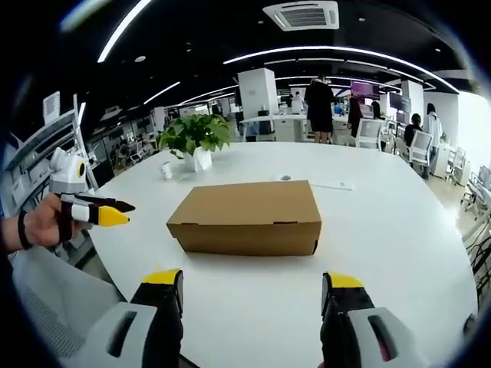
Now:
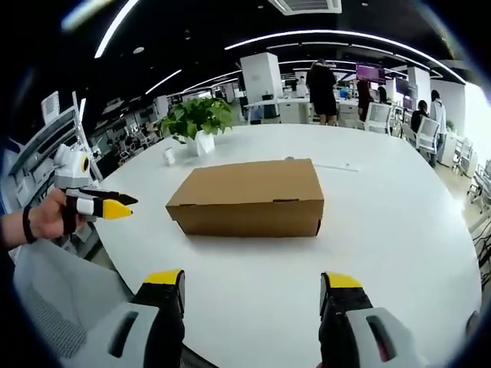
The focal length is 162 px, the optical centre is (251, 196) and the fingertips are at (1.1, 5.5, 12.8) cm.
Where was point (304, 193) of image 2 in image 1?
[302, 215]
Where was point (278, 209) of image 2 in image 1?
[278, 231]
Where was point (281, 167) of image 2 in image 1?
[279, 188]
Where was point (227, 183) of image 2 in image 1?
[228, 204]
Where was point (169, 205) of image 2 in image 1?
[170, 223]
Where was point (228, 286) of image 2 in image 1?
[228, 302]
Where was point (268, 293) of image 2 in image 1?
[268, 308]
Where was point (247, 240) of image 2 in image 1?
[247, 258]
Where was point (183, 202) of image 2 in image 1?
[185, 220]
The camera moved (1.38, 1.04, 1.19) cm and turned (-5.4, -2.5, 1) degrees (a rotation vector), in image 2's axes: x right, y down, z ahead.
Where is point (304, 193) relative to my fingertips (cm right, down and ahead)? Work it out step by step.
Match in image 1: (302, 215)
Lens distortion: small
Without the rotation = (302, 215) rotated by (5.4, 2.5, -1) degrees = (310, 199)
Parallax in x = 310 − 304 = 6 px, too small to triangulate
Depth ≈ 24.9 cm
Right of the camera ≈ 8.5 cm
Down from the camera ≈ -0.6 cm
From the fingertips = (right, down, depth) − fingertips = (8.5, -0.6, 24.9) − (1.1, 5.5, 12.8) = (7.4, -6.1, 12.1) cm
Between the fingers? no
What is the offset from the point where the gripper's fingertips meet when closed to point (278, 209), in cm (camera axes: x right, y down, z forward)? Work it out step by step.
Match in image 1: (278, 231)
Lens distortion: small
Without the rotation = (278, 231) rotated by (5.4, 2.5, -1) degrees = (285, 215)
Parallax in x = 285 − 278 = 7 px, too small to triangulate
Depth ≈ 25.5 cm
Right of the camera = (x − centre x) × depth / focal length = (278 − 251) × 25.5 / 162 = 4.2 cm
Down from the camera = (y − centre y) × depth / focal length = (209 − 196) × 25.5 / 162 = 2.0 cm
From the fingertips = (right, down, depth) − fingertips = (4.2, 2.0, 25.5) − (1.1, 5.5, 12.8) = (3.1, -3.5, 12.7) cm
Between the fingers? no
